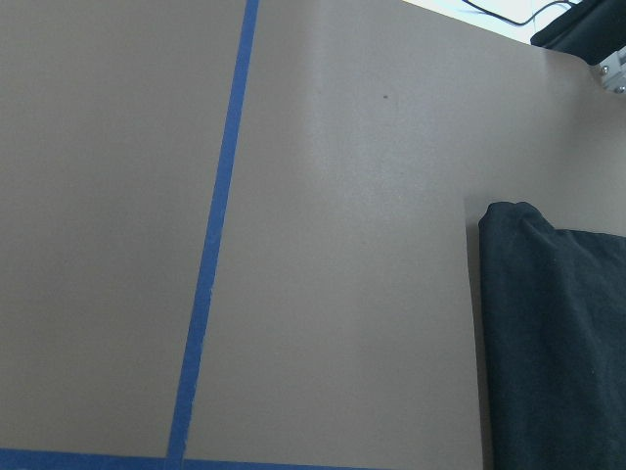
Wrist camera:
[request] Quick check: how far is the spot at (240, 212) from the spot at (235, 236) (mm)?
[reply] 17
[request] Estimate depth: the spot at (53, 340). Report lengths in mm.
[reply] 247
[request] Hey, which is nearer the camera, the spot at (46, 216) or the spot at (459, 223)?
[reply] spot at (46, 216)
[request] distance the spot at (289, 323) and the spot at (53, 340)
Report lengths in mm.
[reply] 133
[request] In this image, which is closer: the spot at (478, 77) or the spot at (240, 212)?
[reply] spot at (240, 212)
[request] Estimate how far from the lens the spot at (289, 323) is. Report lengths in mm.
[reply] 291
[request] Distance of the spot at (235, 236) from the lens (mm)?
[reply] 299
